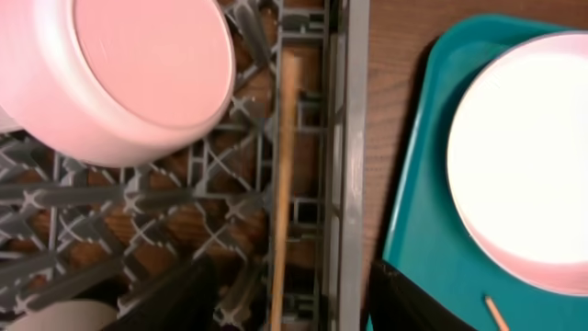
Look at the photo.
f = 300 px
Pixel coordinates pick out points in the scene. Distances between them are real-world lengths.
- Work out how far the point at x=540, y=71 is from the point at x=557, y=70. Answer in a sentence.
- My estimate is 1.3 centimeters.
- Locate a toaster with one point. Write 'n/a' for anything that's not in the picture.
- n/a
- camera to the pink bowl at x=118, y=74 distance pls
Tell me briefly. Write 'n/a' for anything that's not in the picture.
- Depth: 12.7 centimeters.
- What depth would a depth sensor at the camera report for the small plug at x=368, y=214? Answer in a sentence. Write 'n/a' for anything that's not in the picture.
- n/a
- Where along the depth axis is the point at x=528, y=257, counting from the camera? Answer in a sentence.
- The depth is 22.8 centimeters.
